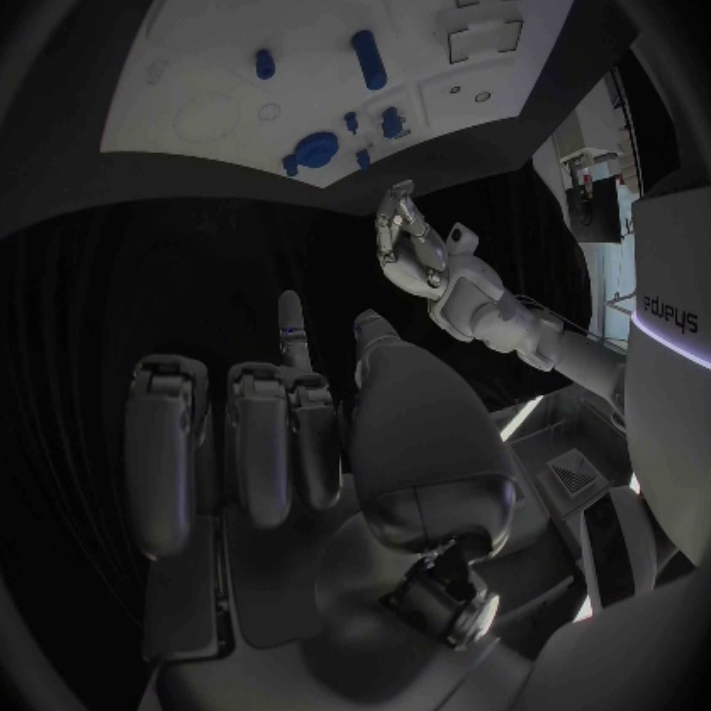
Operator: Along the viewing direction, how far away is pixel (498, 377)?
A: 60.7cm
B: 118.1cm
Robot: B
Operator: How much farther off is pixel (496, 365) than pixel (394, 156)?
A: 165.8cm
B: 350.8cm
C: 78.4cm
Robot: C
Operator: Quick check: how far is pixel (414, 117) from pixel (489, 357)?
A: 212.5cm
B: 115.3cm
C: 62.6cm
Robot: B
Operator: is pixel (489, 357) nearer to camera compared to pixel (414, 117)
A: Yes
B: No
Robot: B
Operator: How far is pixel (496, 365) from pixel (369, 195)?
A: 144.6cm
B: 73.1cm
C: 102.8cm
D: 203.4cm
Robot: C
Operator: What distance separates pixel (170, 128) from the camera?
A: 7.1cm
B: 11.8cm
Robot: B
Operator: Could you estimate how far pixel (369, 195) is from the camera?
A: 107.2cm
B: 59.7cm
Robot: B
